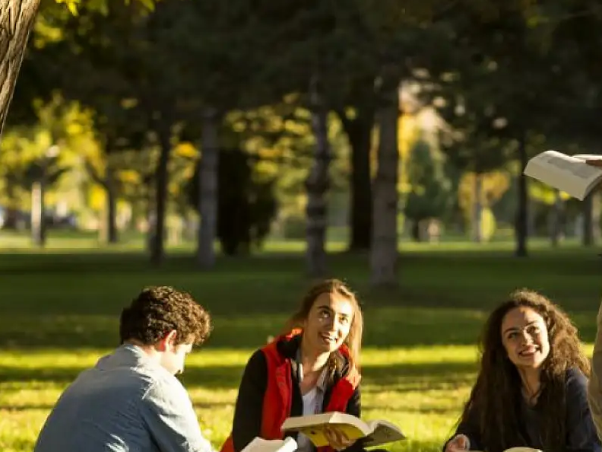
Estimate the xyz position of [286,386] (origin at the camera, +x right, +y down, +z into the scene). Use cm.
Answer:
(-7, 80, 834)

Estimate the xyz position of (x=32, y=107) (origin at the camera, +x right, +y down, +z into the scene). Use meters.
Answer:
(-5.39, -2.37, 34.46)

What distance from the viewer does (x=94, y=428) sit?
6583 mm

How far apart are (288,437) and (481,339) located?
3.53 ft

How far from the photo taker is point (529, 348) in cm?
789

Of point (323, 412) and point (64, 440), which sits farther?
point (323, 412)

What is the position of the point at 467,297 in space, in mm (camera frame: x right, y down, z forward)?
(3095, 1332, 31162)

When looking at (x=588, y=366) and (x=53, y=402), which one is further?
(x=53, y=402)

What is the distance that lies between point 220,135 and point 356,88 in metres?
20.8

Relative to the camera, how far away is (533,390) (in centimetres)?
811

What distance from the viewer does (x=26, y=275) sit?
43.1 m

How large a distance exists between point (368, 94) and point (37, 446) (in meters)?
23.9

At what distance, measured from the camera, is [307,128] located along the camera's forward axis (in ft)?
204

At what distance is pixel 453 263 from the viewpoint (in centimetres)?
5113

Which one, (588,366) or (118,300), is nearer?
(588,366)

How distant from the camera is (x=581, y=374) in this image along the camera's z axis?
802 cm

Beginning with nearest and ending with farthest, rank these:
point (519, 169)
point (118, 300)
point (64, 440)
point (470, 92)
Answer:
point (64, 440) < point (118, 300) < point (470, 92) < point (519, 169)

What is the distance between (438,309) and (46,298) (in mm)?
8194

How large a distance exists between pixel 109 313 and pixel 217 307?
1.93 metres

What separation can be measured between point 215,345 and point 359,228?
30473 mm

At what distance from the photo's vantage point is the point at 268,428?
8295 millimetres

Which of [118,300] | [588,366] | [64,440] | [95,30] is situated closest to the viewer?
[64,440]

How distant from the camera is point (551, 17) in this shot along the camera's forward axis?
21.0m
